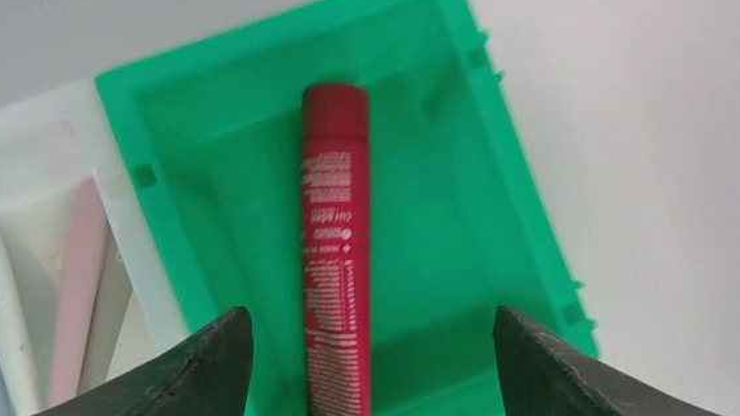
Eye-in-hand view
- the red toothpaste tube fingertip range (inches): 3.0
